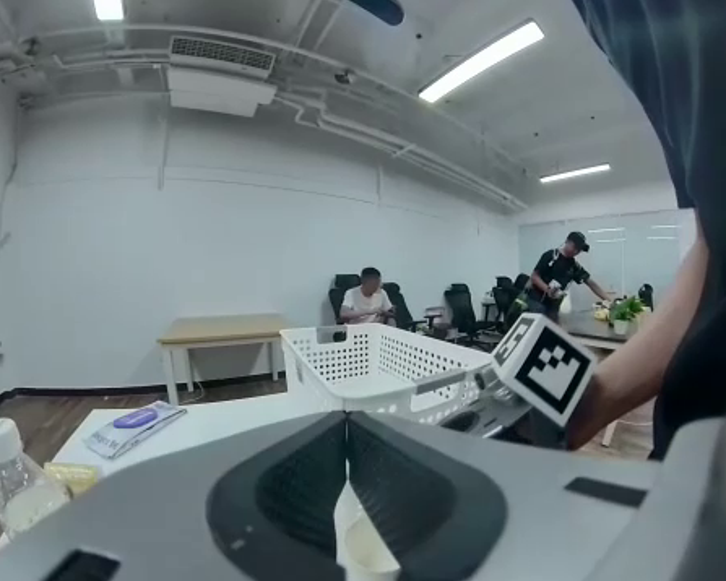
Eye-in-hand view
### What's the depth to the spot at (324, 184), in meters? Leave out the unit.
2.81

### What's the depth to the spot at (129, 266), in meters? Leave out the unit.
1.71

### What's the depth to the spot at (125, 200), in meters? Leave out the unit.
1.65

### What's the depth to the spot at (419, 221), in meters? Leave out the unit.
3.68

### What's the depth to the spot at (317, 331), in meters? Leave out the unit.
0.55

